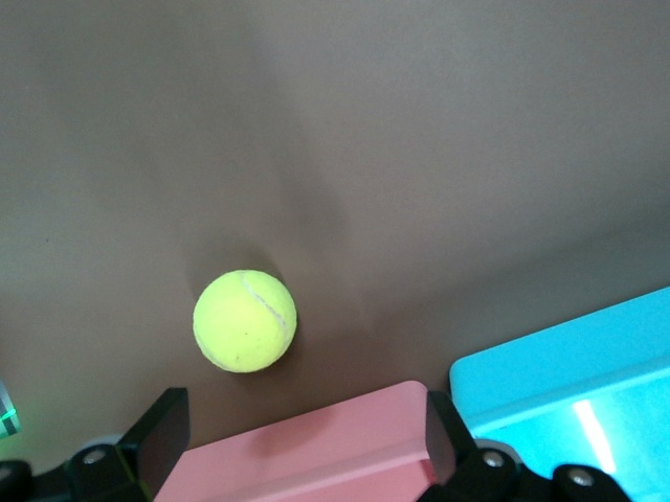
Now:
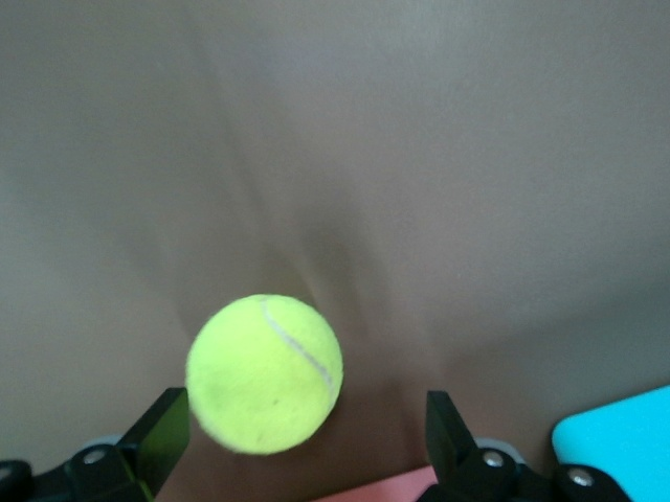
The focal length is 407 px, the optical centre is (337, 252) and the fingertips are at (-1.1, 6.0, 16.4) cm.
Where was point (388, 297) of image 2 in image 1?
[333, 273]
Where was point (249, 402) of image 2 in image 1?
[230, 338]
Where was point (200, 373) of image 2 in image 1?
[201, 319]
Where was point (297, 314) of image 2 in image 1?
[263, 281]
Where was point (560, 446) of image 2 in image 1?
[455, 378]
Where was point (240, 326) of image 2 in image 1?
[226, 291]
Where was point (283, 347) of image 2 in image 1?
[252, 301]
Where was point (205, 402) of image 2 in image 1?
[204, 336]
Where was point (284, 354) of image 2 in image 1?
[252, 305]
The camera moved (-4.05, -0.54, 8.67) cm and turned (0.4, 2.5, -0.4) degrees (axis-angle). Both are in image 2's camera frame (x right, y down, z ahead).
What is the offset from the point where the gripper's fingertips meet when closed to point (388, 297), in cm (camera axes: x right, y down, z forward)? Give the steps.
Same point in image 1: (333, 273)
Lens distortion: small
Without the rotation = (333, 273) rotated by (-0.4, -2.5, 0.4) degrees = (315, 276)
Shift in x = 315 - 388 = -73 px
Pixels from centre = 315 - 337 = -22 px
Depth = (focal length · move right - pixels from centre · move ahead) / shift = (407 · (-4.05) - (-22) · 8.67) / (-73) = (-1648.35 - (-190.74)) / (-73) = -1457.61 / (-73) = 20.0 cm
Right of the camera = (x - centre x) · depth / focal length = (388 - 337) · 20.0 / 407 = 2.5 cm
Down from the camera = (y - centre y) · depth / focal length = (297 - 252) · 20.0 / 407 = 2.2 cm
Offset = (right, down, depth) - fingertips = (2.5, 2.2, 20.0) - (-1.1, 6.0, 16.4) = (3.6, -3.8, 3.6) cm
Between the fingers? no
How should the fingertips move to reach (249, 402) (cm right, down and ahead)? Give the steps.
Same point in image 1: (230, 338)
Lens distortion: small
Without the rotation = (230, 338) rotated by (-0.4, -2.5, 0.4) degrees = (210, 341)
Shift in y = 341 - 402 = -61 px
Pixels from centre = 341 - 252 = 89 px
Depth = (focal length · move down - pixels from centre · move ahead) / shift = (407 · (-0.54) - 89 · 8.67) / (-61) = (-219.78 - 771.63) / (-61) = -991.41 / (-61) = 16.3 cm
Right of the camera = (x - centre x) · depth / focal length = (249 - 337) · 16.3 / 407 = -3.5 cm
Down from the camera = (y - centre y) · depth / focal length = (402 - 252) · 16.3 / 407 = 6.0 cm
Offset = (right, down, depth) - fingertips = (-3.5, 6.0, 16.3) - (-1.1, 6.0, 16.4) = (-2.4, 0.0, -0.1) cm
Between the fingers? maybe
